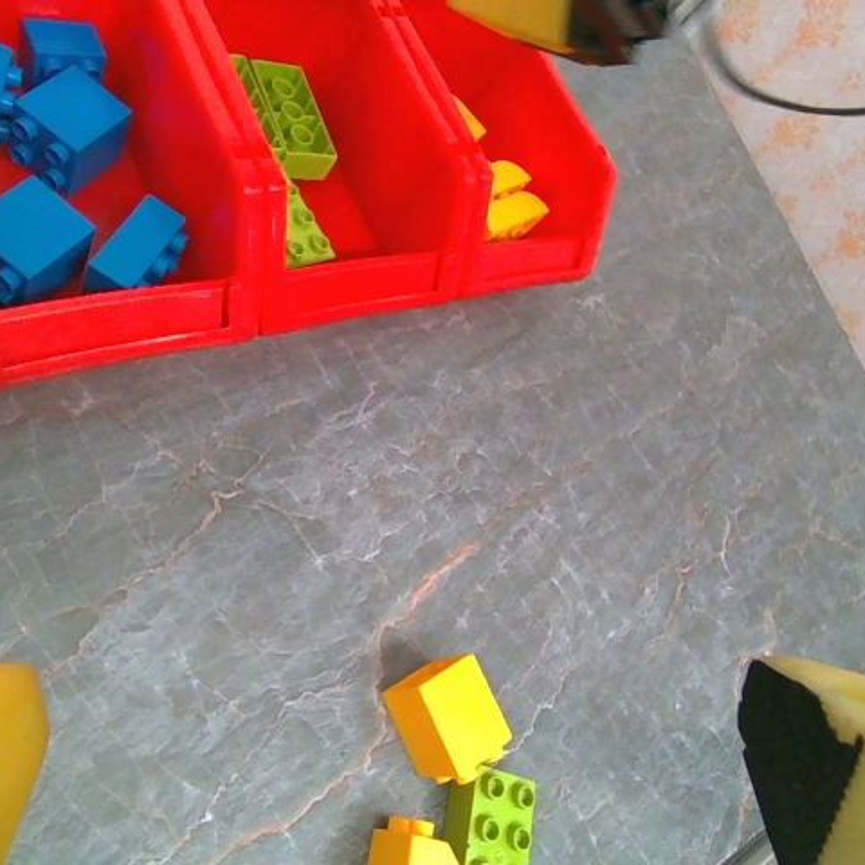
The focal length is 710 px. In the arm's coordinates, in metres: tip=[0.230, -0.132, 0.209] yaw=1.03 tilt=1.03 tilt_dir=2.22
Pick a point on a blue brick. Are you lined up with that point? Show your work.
Blue brick: at (69, 127)
Where the gripper would land if lowered vertically: (99, 755)
Gap right in the image ≈ -0.059 m
Gap up in the image ≈ 0.240 m
Image right, in the arm's axes = (cos(yaw), sin(yaw)) = (cos(1.03), sin(1.03)) = (0.515, 0.857)
Image up, in the arm's axes = (-sin(yaw), cos(yaw)) = (-0.857, 0.515)
Move = gap right × image right + gap up × image up = -0.059 × (0.515, 0.857) + 0.240 × (-0.857, 0.515) = (-0.236, 0.073) m
Goal = tip + move = (0.230, -0.132) + (-0.236, 0.073) = (-0.006, -0.059) m
Distance to move = √((-0.236)² + 0.073²) = 0.247 m
Lined up (within 0.02 m)? 0.247 ≥ 0.02, so no
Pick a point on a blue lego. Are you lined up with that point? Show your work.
Blue lego: at (24, 244)
Where the gripper would land if lowered vertically: (99, 755)
Gap right in the image ≈ -0.063 m
Gap up in the image ≈ 0.175 m
Image right, in the arm's axes = (cos(yaw), sin(yaw)) = (cos(1.03), sin(1.03)) = (0.515, 0.857)
Image up, in the arm's axes = (-sin(yaw), cos(yaw)) = (-0.857, 0.515)
Move = gap right × image right + gap up × image up = -0.063 × (0.515, 0.857) + 0.175 × (-0.857, 0.515) = (-0.182, 0.036) m
Goal = tip + move = (0.230, -0.132) + (-0.182, 0.036) = (0.048, -0.096) m
Distance to move = √((-0.182)² + 0.036²) = 0.186 m
Lined up (within 0.02 m)? 0.186 ≥ 0.02, so no
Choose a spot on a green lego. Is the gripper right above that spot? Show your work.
Green lego: at (492, 810)
Where the gripper would land if lowered vertically: (99, 755)
Gap right in the image ≈ 0.155 m
Gap up in the image ≈ -0.019 m
Image right, in the arm's axes = (cos(yaw), sin(yaw)) = (cos(1.03), sin(1.03)) = (0.515, 0.857)
Image up, in the arm's axes = (-sin(yaw), cos(yaw)) = (-0.857, 0.515)
Move = gap right × image right + gap up × image up = 0.155 × (0.515, 0.857) + (-0.019) × (-0.857, 0.515) = (0.096, 0.123) m
Goal = tip + move = (0.230, -0.132) + (0.096, 0.123) = (0.326, -0.009) m
Distance to move = √(0.096² + 0.123²) = 0.156 m
Lined up (within 0.02 m)? 0.156 ≥ 0.02, so no
